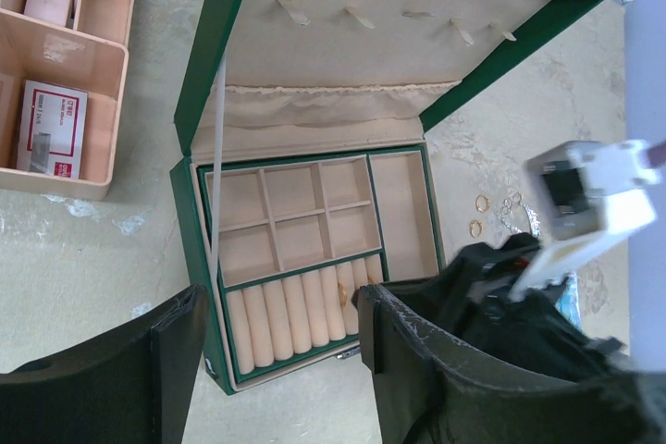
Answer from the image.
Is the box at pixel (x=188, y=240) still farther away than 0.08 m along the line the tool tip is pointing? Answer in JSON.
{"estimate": true}
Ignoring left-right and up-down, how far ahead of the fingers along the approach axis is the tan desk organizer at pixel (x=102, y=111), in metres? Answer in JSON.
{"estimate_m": 0.177}
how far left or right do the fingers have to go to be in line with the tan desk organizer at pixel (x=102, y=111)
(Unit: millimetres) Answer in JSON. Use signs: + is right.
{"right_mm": -145}
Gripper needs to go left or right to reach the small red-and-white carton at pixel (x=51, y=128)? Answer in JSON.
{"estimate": "left"}
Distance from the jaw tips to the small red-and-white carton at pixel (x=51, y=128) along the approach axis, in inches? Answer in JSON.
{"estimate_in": 5.9}
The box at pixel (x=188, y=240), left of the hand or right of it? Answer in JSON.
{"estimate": "left"}
